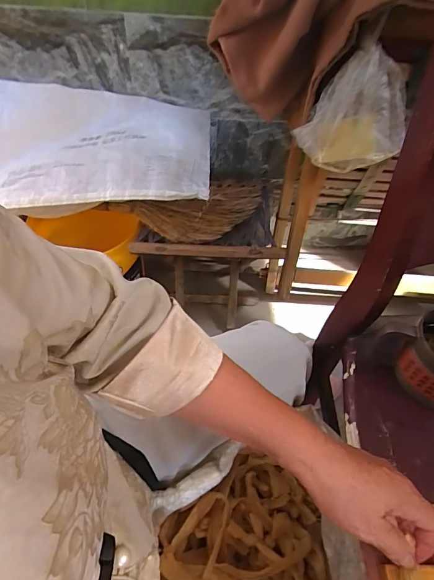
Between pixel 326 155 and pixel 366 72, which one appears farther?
pixel 326 155

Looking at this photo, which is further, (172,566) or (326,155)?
(326,155)

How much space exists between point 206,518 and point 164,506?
103 millimetres

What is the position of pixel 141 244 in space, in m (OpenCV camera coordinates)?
(-0.153, -0.092, 0.750)

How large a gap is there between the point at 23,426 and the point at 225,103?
884 mm

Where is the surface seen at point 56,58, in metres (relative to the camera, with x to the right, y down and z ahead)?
(-0.353, -0.509, 0.820)

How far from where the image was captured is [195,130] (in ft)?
2.560

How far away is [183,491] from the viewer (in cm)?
43.6

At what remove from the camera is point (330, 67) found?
0.587 metres

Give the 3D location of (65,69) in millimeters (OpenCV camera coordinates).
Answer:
(-341, -494, 835)

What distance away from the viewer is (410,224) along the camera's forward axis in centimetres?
36.5

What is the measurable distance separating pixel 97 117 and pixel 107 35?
0.163m

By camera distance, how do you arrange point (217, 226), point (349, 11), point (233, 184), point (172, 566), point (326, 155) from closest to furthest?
point (172, 566), point (349, 11), point (326, 155), point (217, 226), point (233, 184)

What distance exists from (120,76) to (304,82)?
1.385ft

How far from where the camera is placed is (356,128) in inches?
24.67

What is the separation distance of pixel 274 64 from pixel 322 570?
0.796 meters

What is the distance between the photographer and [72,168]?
751mm

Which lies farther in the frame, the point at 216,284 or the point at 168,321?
the point at 216,284

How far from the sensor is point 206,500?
0.503 metres

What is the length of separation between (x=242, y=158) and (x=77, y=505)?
3.078 feet

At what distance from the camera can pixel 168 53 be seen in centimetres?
79.0

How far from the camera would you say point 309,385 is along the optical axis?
602 millimetres

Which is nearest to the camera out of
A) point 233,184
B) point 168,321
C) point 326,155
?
point 168,321
